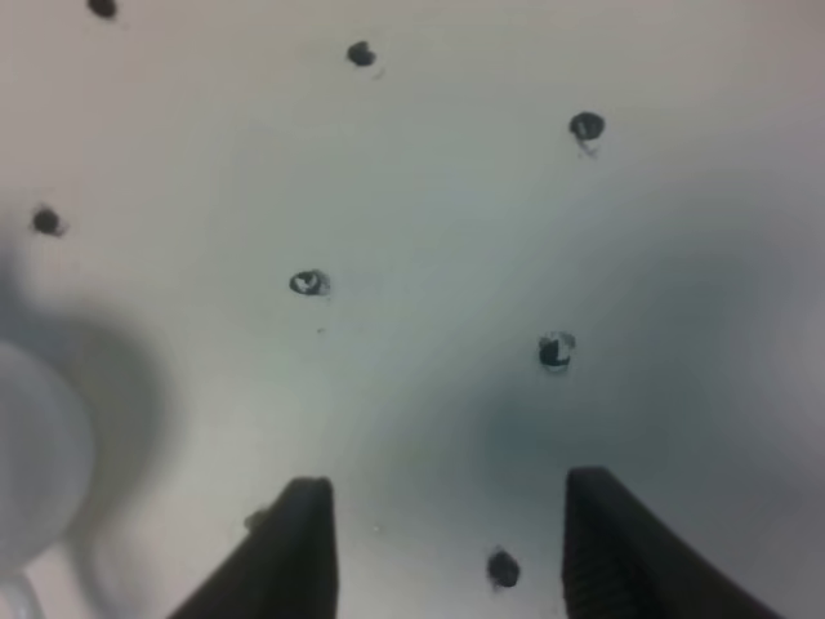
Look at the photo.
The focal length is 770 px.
Could you estimate how far the handle is from the fingertips of the gripper, in centimetres? Round it. Digits only.
17

